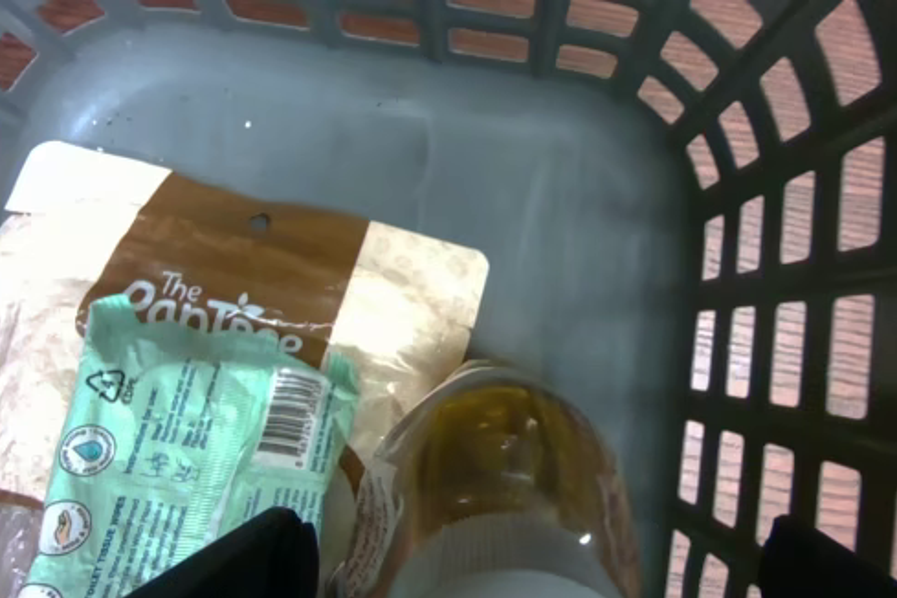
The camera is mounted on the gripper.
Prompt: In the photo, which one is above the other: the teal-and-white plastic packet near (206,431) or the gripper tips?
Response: the teal-and-white plastic packet near (206,431)

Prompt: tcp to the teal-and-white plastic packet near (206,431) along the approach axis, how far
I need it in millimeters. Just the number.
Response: 64

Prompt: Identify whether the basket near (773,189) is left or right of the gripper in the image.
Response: right

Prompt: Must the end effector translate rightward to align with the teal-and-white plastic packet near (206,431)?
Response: nope

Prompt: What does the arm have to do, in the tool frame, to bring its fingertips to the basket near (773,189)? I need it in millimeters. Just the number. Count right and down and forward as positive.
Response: 67, -35, 93

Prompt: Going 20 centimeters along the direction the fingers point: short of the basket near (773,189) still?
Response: nope

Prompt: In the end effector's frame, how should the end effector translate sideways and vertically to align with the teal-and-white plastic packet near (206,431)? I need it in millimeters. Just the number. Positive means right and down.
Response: -89, 25

